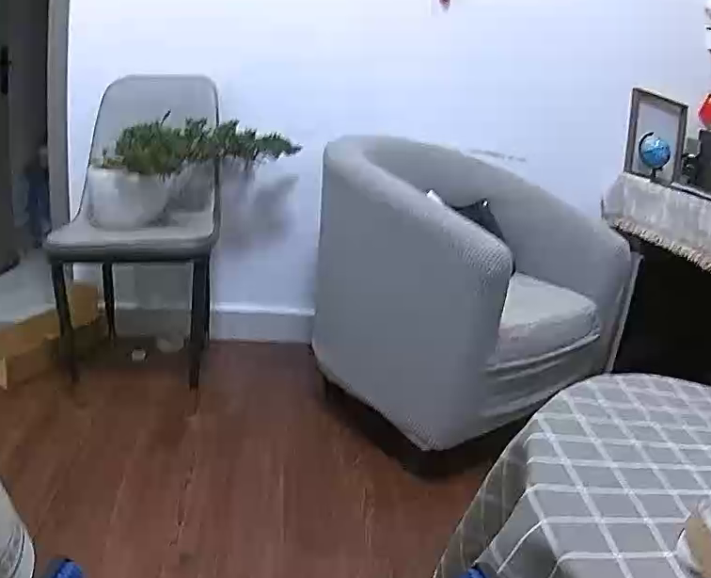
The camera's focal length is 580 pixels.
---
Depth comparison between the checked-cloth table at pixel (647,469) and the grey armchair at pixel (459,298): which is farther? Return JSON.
{"value": "grey armchair"}
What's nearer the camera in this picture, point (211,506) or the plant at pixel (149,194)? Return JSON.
{"value": "point (211,506)"}
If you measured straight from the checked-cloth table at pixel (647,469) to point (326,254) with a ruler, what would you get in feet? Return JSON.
{"value_ft": 3.3}
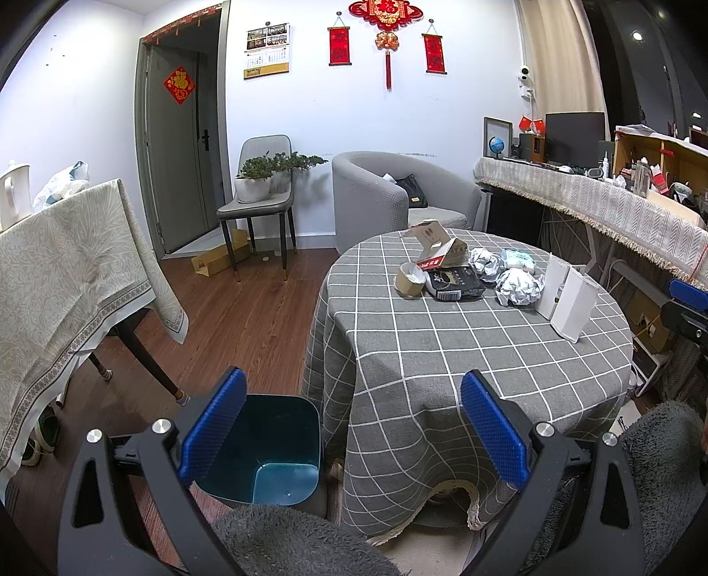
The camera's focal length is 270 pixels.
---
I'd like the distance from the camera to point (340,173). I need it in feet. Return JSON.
{"value_ft": 4.0}
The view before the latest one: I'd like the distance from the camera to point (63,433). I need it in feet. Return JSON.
{"value_ft": 3.9}
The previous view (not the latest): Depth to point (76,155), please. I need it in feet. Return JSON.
{"value_ft": 5.2}
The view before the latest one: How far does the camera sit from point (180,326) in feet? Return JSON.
{"value_ft": 5.8}
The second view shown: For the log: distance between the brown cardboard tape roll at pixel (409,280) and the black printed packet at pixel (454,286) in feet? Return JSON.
{"value_ft": 0.2}
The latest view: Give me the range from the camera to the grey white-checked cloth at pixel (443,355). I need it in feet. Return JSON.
{"value_ft": 0.8}
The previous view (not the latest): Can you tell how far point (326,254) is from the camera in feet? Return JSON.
{"value_ft": 4.4}
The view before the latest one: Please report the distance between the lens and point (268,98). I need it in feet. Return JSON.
{"value_ft": 5.3}
